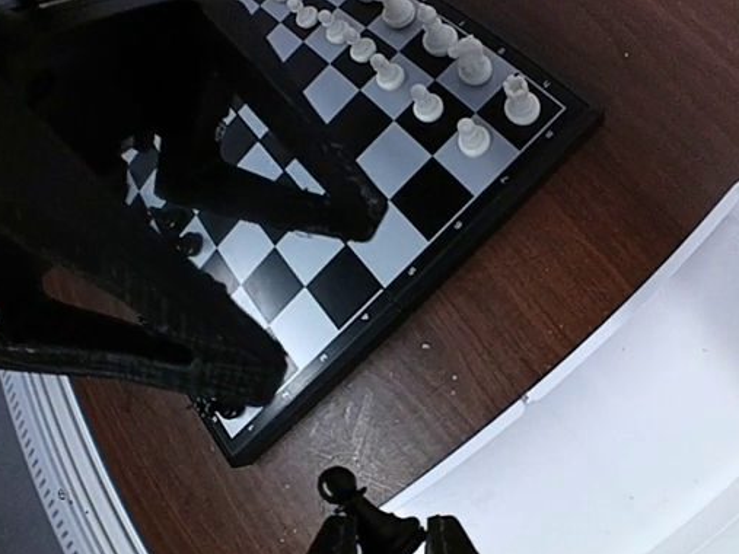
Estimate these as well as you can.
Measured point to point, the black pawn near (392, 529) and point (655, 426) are 166 millimetres apart.
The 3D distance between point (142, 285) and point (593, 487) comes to 214 millimetres.
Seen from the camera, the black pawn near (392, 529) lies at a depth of 89 millimetres.
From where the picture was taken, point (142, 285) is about 72 millimetres away.
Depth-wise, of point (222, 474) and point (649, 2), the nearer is point (649, 2).
